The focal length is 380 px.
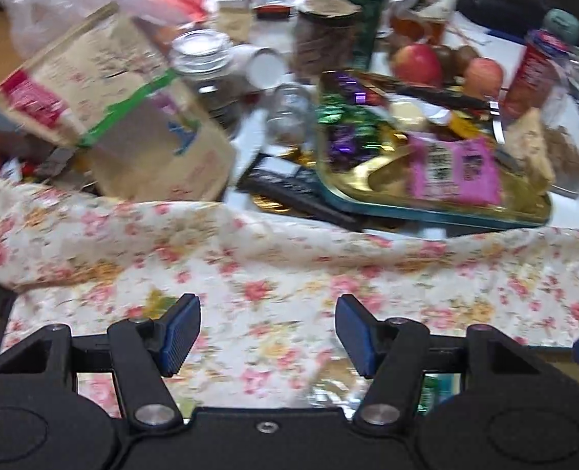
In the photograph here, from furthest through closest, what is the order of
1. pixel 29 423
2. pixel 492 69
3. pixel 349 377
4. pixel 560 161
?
pixel 492 69, pixel 560 161, pixel 349 377, pixel 29 423

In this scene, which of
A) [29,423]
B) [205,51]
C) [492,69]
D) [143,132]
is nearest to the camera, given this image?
[29,423]

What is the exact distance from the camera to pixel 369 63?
1.731ft

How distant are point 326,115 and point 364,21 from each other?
204 mm

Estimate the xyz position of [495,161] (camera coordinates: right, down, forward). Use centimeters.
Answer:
(23.4, -7.9, 38.2)

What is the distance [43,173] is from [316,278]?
1.024ft

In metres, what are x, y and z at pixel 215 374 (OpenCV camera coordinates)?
(-0.061, 0.118, 0.303)

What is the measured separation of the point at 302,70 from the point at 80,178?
1.045 ft

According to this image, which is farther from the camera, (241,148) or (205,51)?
(241,148)

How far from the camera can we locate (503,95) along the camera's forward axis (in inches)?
20.23

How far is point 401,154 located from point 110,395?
1.152 ft

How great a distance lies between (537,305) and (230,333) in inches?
12.84

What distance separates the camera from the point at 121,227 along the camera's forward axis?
12.11 inches

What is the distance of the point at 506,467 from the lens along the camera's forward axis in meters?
0.044

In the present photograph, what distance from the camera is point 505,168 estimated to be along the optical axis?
1.273ft

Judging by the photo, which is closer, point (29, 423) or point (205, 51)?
point (29, 423)

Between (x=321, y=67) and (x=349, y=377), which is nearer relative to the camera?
(x=349, y=377)

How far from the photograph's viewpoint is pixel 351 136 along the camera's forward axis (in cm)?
35.2

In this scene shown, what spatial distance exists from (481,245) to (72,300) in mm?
403

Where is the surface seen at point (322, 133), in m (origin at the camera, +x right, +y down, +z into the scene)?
(0.033, -0.101, 0.370)

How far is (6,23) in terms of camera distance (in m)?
1.305

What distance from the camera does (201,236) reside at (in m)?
0.341

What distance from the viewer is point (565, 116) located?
0.372 m
